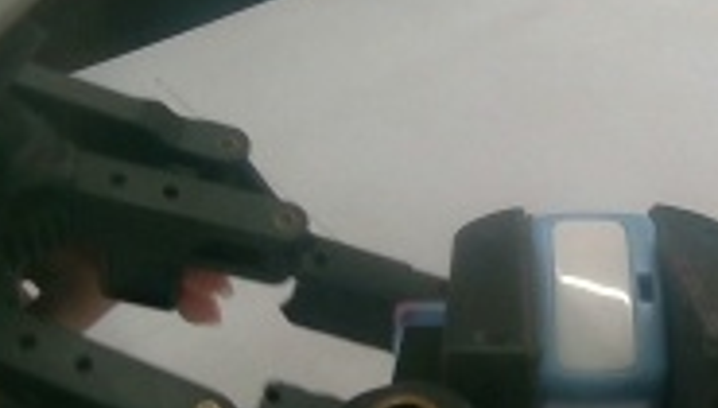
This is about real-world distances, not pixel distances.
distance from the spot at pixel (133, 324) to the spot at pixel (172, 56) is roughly 22.4 cm
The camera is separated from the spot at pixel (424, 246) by 31.2 cm.
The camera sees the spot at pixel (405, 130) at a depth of 38.5 cm.
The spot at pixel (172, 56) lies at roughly 50.0 cm from the camera.
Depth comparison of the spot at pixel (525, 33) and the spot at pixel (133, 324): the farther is the spot at pixel (525, 33).
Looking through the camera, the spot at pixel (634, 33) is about 41.2 cm away.
